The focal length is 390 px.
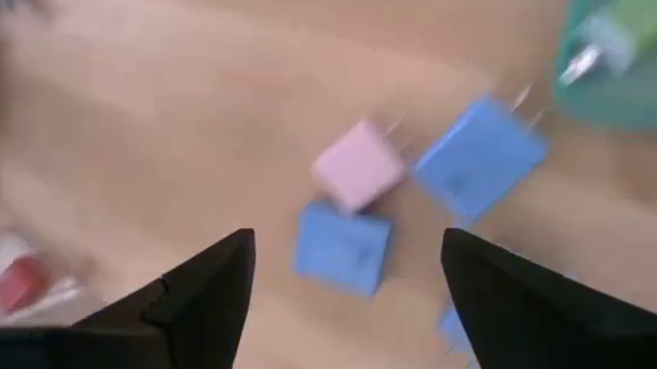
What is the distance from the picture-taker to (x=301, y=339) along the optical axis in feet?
0.918

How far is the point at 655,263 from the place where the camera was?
0.200m

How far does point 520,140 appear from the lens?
0.620 feet

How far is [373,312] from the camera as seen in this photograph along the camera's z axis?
0.258 meters

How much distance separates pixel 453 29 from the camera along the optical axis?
0.721ft

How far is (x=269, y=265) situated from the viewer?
28.3cm

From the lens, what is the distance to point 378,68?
23.8 centimetres

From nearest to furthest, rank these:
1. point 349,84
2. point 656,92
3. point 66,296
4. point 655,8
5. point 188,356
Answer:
point 188,356 → point 655,8 → point 656,92 → point 349,84 → point 66,296

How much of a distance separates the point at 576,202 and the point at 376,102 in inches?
4.83

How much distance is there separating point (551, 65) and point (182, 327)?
0.219 metres

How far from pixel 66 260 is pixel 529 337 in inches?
16.39

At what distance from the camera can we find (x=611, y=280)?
8.16 inches

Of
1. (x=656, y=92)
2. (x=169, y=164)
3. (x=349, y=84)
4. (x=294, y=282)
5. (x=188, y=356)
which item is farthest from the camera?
(x=169, y=164)

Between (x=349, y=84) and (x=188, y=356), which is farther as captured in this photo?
(x=349, y=84)

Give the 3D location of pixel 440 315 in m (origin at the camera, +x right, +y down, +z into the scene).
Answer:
(0.069, 0.081, 0.242)

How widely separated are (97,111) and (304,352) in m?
0.265

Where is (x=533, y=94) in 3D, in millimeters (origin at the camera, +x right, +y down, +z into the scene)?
(110, -48, 210)

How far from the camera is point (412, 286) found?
0.807 ft

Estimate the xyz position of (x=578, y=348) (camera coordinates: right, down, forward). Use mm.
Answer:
(38, 25, 61)

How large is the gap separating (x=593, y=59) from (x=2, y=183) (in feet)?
1.672

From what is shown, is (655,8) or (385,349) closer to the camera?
(655,8)

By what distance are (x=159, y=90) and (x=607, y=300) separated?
1.023 ft

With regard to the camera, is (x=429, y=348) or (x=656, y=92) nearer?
(x=656, y=92)
